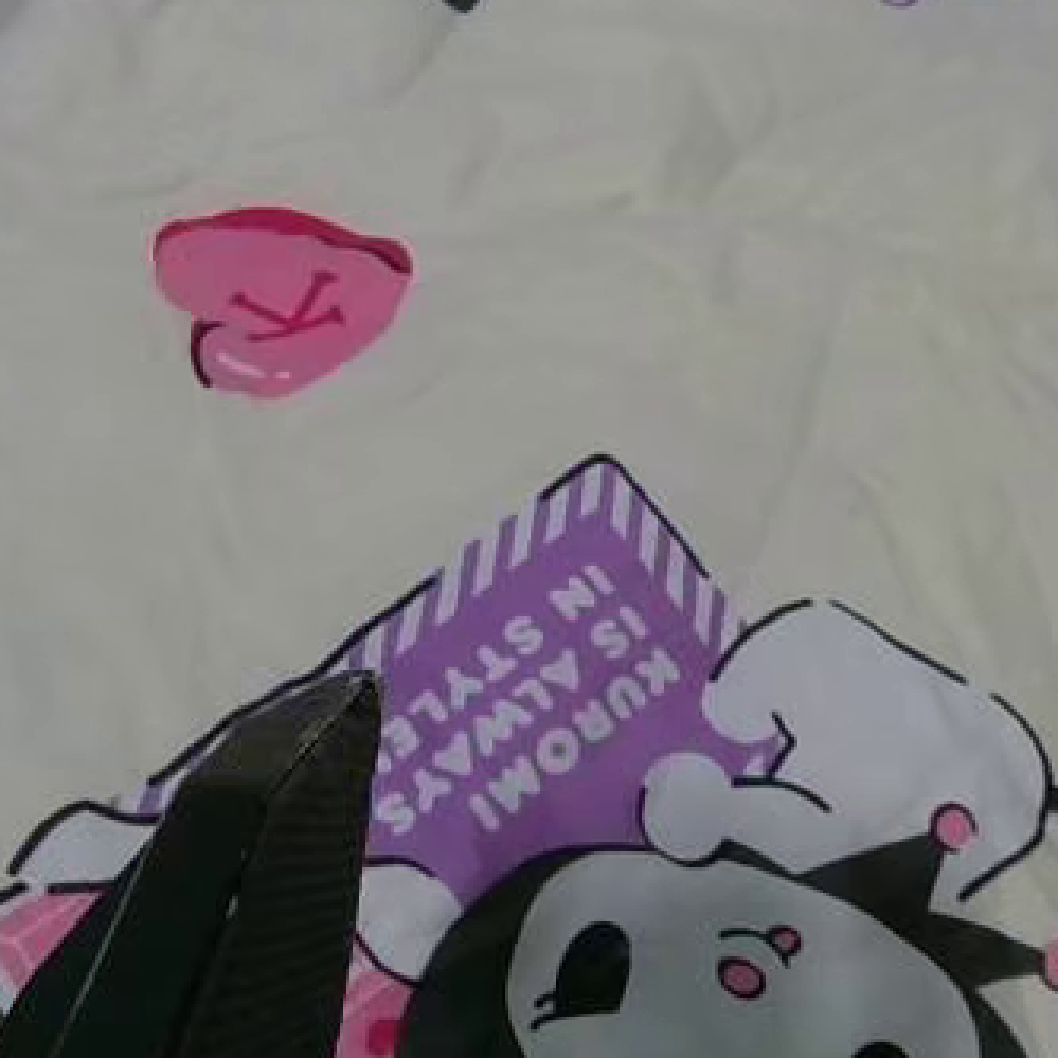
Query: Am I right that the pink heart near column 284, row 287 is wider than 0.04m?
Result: Yep.
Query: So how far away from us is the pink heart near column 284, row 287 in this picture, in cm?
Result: 36.8cm.
